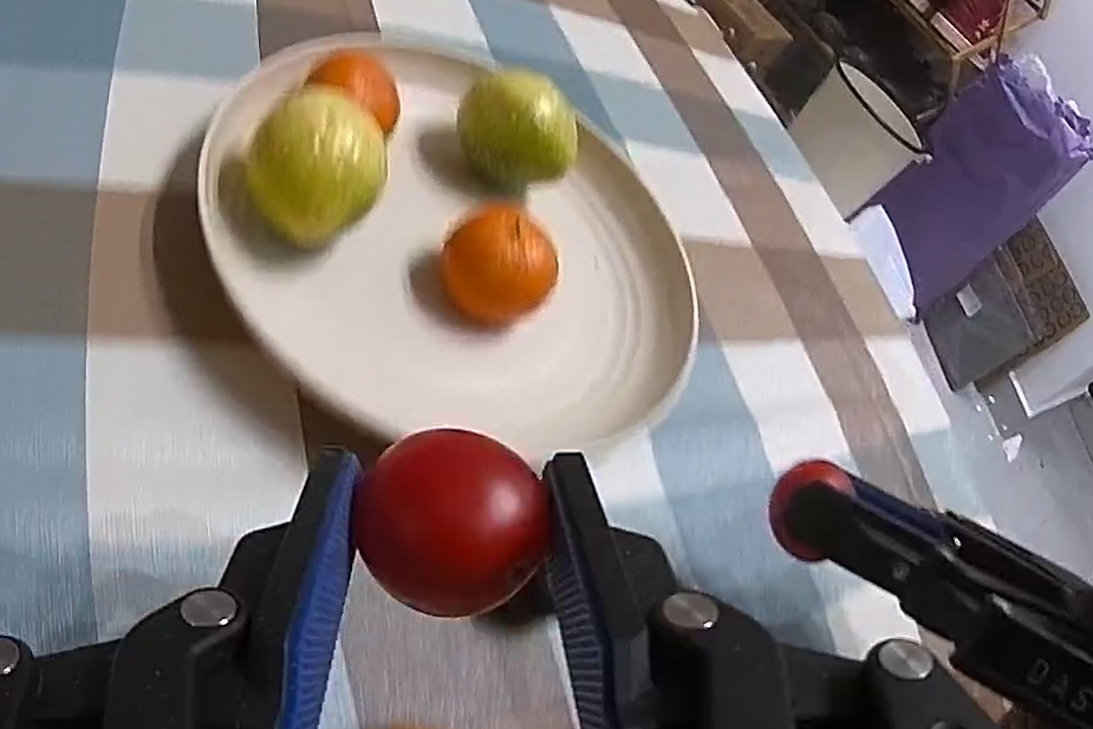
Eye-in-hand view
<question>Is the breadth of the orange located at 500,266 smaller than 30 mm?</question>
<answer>no</answer>
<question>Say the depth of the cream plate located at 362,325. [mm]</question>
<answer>241 mm</answer>
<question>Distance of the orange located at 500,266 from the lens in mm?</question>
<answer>243 mm</answer>
